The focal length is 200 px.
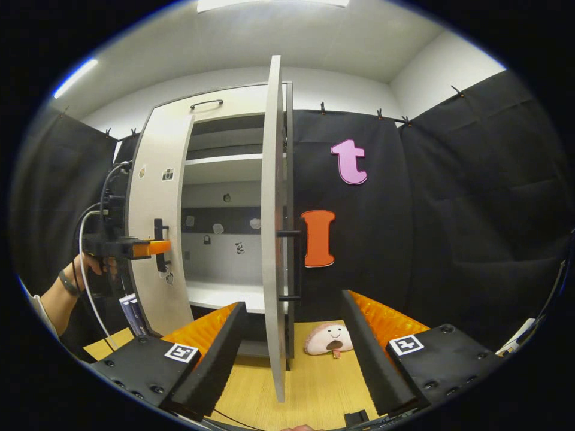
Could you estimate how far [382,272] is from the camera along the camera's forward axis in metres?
0.493

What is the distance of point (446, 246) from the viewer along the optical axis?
1.309ft

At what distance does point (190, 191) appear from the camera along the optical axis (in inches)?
16.89

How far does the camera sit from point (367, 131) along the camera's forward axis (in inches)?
20.61

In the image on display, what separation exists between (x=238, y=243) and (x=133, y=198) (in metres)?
0.256

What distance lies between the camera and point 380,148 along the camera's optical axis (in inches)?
20.41

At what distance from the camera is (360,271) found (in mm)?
492

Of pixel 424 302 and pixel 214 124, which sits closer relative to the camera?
pixel 214 124

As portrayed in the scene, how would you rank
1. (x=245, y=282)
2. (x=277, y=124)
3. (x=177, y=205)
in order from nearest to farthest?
(x=277, y=124) → (x=177, y=205) → (x=245, y=282)

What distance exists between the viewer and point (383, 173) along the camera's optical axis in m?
0.512

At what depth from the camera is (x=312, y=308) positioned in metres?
0.485

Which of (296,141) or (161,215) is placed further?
(296,141)

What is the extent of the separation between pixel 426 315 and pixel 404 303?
9.9 cm

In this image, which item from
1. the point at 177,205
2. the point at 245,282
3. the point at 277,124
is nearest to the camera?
the point at 277,124

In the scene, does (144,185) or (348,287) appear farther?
(348,287)

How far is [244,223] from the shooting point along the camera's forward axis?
1.401ft

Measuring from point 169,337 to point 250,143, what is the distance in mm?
434

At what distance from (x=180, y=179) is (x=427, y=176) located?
2.097 feet

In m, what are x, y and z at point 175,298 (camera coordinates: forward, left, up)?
(0.252, 0.188, -0.155)

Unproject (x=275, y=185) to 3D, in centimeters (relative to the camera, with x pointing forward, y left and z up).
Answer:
(13.5, 0.8, 2.4)

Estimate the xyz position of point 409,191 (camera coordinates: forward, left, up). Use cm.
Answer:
(51.1, -38.4, 8.7)

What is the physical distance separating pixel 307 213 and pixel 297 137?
248mm

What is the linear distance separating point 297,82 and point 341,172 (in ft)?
1.989
